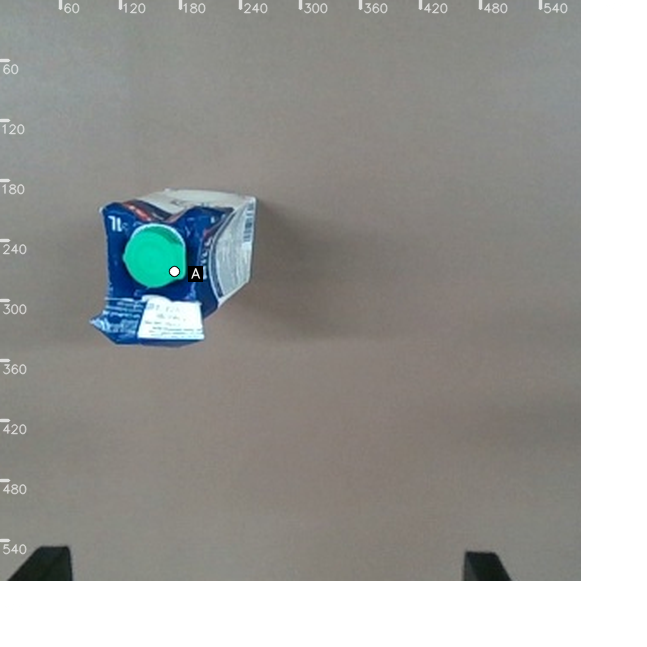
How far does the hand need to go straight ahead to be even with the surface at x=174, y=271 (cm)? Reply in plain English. Looks like 20.2cm.
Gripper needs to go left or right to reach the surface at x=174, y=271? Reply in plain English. Looks like left.
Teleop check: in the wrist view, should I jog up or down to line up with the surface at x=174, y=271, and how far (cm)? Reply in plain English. Move 6.6cm up.
